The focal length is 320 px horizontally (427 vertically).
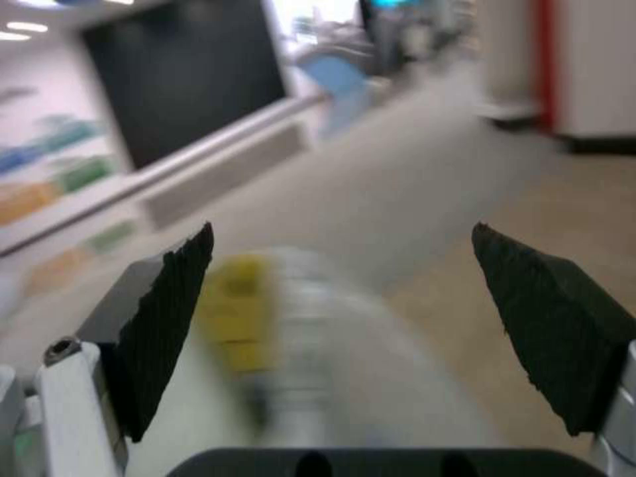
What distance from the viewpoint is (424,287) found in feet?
2.549

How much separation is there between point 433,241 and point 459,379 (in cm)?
41.9

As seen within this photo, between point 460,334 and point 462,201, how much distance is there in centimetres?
51.0

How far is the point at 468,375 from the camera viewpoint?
553mm

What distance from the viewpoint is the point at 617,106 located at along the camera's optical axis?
90.4 cm

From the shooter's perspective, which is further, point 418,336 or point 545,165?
point 545,165

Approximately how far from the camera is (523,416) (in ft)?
1.534

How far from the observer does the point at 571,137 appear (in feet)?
3.379

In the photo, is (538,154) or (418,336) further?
(538,154)

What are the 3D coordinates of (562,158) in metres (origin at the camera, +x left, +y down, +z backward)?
(-0.761, -0.180, -1.005)

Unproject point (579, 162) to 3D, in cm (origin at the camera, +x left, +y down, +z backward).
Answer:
(-76.4, -16.1, -94.5)

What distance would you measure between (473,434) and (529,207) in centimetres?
59.2

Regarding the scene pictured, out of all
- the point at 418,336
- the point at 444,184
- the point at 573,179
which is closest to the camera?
the point at 418,336

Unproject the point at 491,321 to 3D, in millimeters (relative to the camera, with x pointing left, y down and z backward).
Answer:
(-332, 125, -623)

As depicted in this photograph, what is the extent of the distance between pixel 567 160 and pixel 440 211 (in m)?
0.386

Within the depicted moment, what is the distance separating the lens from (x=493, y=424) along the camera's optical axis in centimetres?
47.4

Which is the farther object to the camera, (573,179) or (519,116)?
(519,116)

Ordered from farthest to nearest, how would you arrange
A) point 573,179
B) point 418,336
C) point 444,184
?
1. point 444,184
2. point 573,179
3. point 418,336

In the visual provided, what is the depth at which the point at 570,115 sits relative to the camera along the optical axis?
1.011 metres

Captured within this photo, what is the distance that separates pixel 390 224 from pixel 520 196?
387mm

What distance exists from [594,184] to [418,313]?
559 millimetres

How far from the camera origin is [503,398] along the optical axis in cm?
49.9

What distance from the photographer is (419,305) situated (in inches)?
28.99
